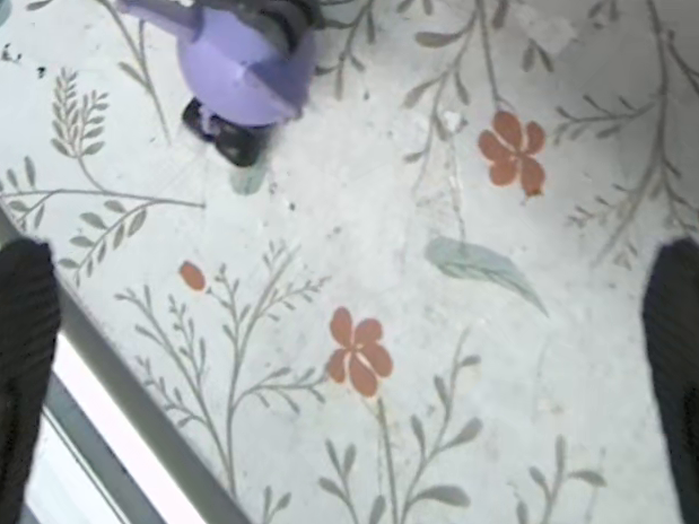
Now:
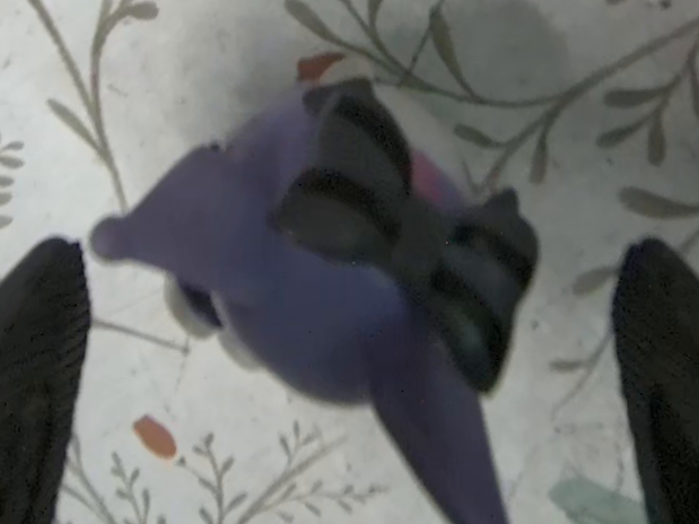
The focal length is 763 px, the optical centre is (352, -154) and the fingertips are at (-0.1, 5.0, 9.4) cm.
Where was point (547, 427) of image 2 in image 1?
[412, 204]
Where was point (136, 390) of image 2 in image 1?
[178, 243]
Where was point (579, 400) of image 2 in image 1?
[426, 179]
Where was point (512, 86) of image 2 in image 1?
out of view
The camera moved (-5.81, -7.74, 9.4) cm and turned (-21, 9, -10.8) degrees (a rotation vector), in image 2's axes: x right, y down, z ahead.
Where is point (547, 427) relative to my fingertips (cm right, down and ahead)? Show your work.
In image 1: (412, 204)
Lens distortion: small
Without the rotation = (412, 204) rotated by (21, -9, 10.8) degrees = (254, -103)
Disparity in y = -103 - 427 = -530 px
Pixels from centre = -103 - (-154) = 51 px
Depth = (focal length * move down - pixels from centre * move ahead) / disparity = (763 * (-7.74) - 51 * 9.4) / (-530) = (-5905.62 - 479.4) / (-530) = -6385.02 / (-530) = 12.0 cm
Right of the camera: about 3.1 cm
Down from the camera: about 8.6 cm
Offset = (right, down, depth) - fingertips = (3.1, 8.6, 12.0) - (-0.1, 5.0, 9.4) = (3.2, 3.6, 2.6) cm
Is that point where the fingertips would close? no
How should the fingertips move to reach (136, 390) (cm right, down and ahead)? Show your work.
In image 1: (178, 243)
Lens distortion: small
Without the rotation = (178, 243) rotated by (21, -9, 10.8) degrees = (28, -102)
Disparity in y = -102 - 390 = -492 px
Pixels from centre = -102 - (-154) = 52 px
Depth = (focal length * move down - pixels from centre * move ahead) / disparity = (763 * (-7.74) - 52 * 9.4) / (-492) = (-5905.62 - 488.8) / (-492) = -6394.42 / (-492) = 13.0 cm
Right of the camera: about -3.7 cm
Down from the camera: about 8.7 cm
Offset = (right, down, depth) - fingertips = (-3.7, 8.7, 13.0) - (-0.1, 5.0, 9.4) = (-3.6, 3.7, 3.6) cm
Is that point where the fingertips would close? no
